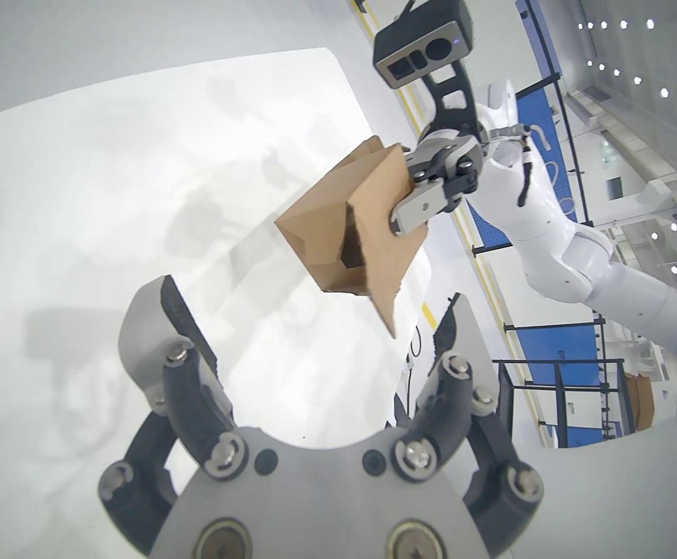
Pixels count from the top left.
(1) Tell me how much more distant the spot at pixel <492, 336> is than the spot at pixel <318, 234>. (Unit: cm)
Solution: 292.1
(2) Identify the one closer to the camera: the spot at pixel <463, 122> or the spot at pixel <390, 66>.
Solution: spot at pixel <390, 66>
(3) Estimate how far the spot at pixel <318, 234> lies from the spot at pixel <492, 336> in the physical scene. (Unit: cm)
Solution: 367.4
(4) Please tell me the depth of the spot at pixel <155, 205> as seen from the camera. (Unit: cm)
Solution: 23.3
(5) Estimate the distance that separates the spot at pixel <508, 409> and the spot at pixel <390, 66>. (Unit: cm)
Solution: 218.6
(6) Checking: how far is the spot at pixel <463, 122> from the spot at pixel <544, 65> (cm)?
Solution: 286.4
(7) At what distance from the camera does the spot at pixel <508, 409> appear (cm)?
Solution: 167.5
